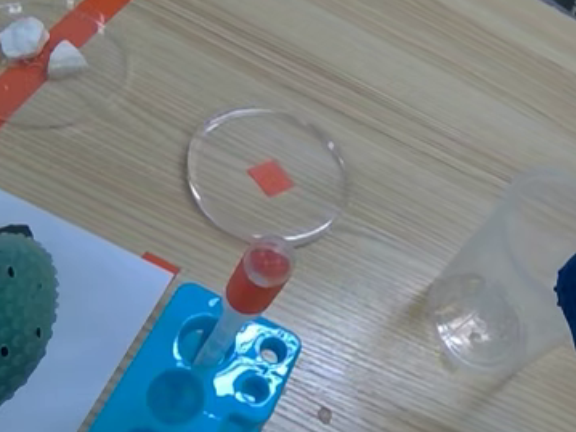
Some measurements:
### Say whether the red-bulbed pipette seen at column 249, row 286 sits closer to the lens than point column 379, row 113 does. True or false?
true

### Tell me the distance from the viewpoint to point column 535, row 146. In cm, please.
about 43.2 cm

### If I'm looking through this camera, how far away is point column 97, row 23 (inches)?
about 15.5 in

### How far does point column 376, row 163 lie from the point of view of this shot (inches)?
about 15.3 in

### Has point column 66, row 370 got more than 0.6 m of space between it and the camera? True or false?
false

